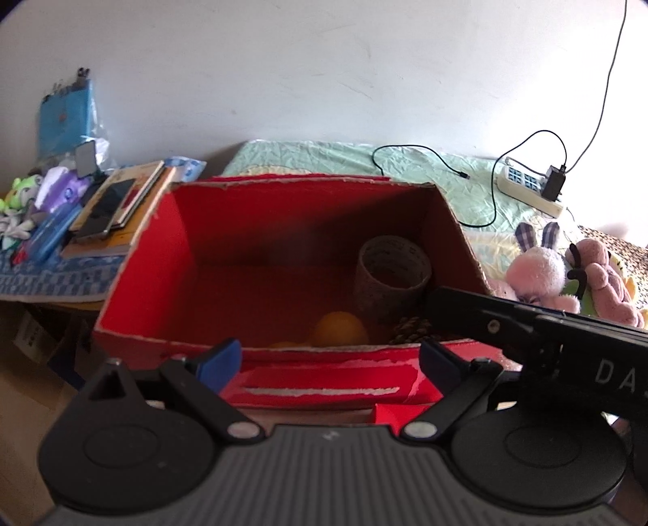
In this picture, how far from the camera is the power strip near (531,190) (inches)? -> 21 in
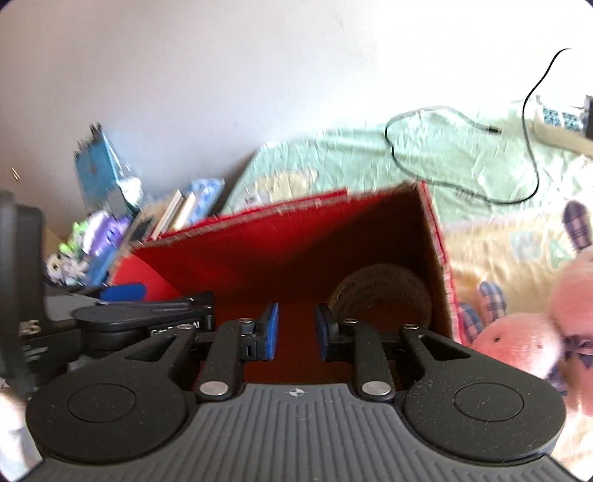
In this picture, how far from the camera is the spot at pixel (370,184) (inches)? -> 15 in
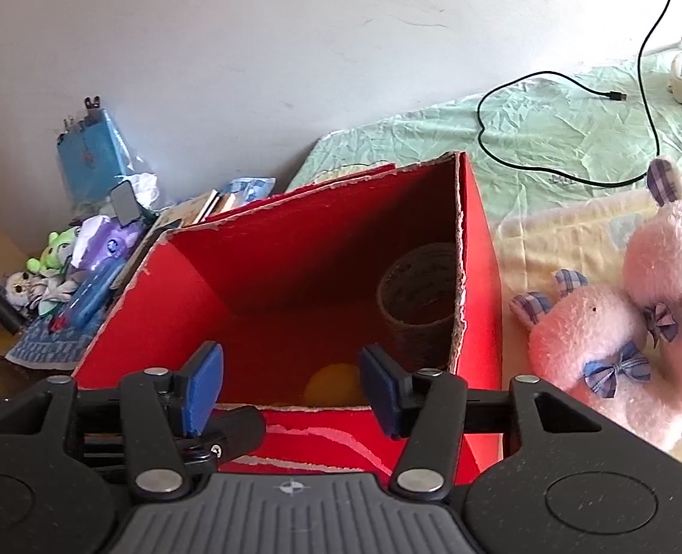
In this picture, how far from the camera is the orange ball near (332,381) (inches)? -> 12 in
